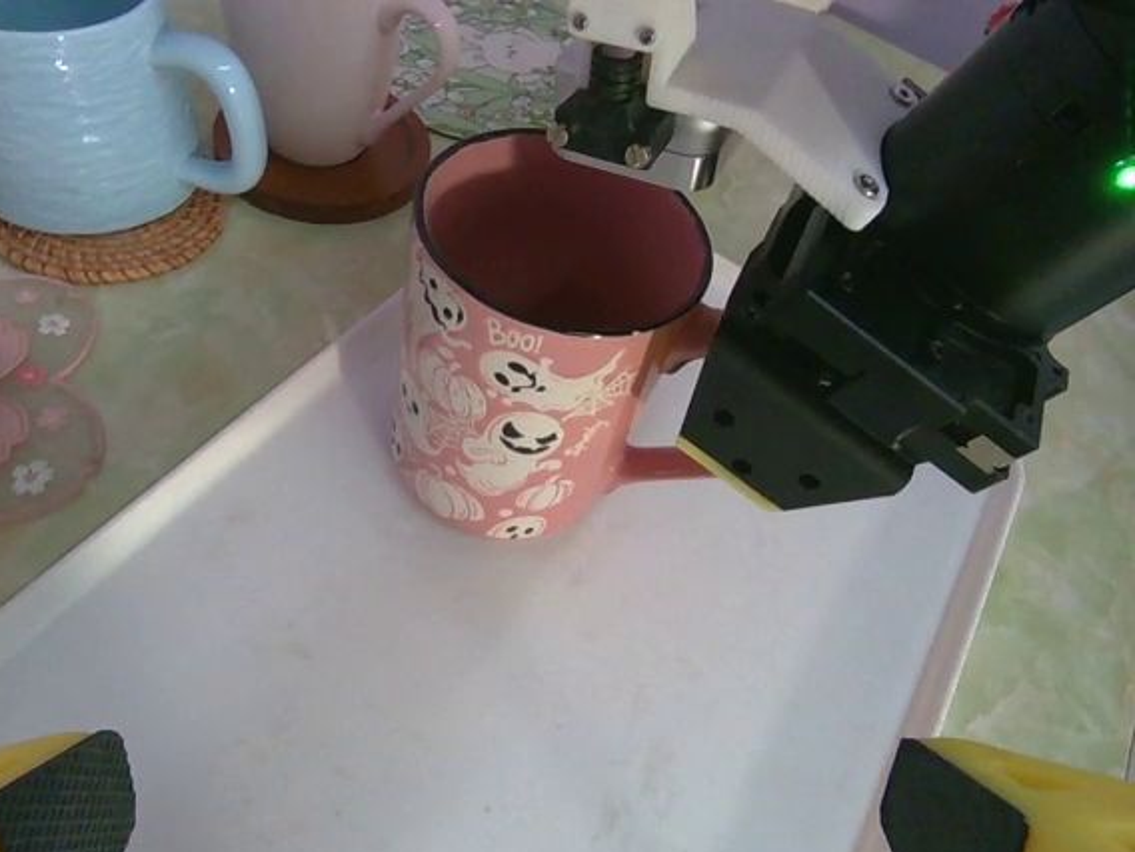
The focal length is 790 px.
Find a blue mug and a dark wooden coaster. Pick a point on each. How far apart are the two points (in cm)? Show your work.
Blue mug: pixel (62, 95), depth ≈ 28.9 cm
Dark wooden coaster: pixel (356, 191), depth ≈ 38.4 cm
Offset in the image plane ≈ 9.3 cm
Depth offset = 38.4 − 28.9 = 9.5 cm
Total distance = √(offset in the image plane² + depth offset²) = √(9.3² + 9.5²) = 13.3 cm
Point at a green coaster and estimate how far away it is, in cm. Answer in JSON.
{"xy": [502, 85], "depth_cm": 46.7}
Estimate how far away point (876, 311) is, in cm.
15.3
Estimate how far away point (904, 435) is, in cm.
16.2
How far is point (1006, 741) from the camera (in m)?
0.289
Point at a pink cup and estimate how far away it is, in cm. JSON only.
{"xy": [560, 275], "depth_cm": 27.1}
